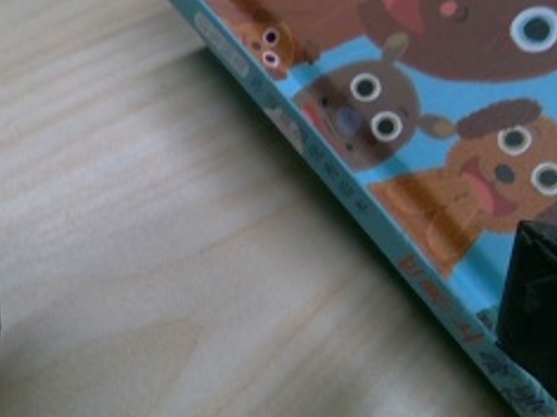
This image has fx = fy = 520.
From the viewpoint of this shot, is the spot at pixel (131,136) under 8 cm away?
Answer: No.
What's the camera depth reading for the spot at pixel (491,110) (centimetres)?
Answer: 10.2 cm.
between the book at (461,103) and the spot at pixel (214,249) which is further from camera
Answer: The spot at pixel (214,249).
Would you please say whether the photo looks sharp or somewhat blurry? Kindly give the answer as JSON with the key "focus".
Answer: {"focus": "somewhat blurry"}
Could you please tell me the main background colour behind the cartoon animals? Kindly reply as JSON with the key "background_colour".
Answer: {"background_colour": "blue"}
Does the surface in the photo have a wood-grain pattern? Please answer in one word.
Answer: Yes
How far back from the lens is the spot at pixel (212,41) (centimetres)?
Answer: 12.2 cm.
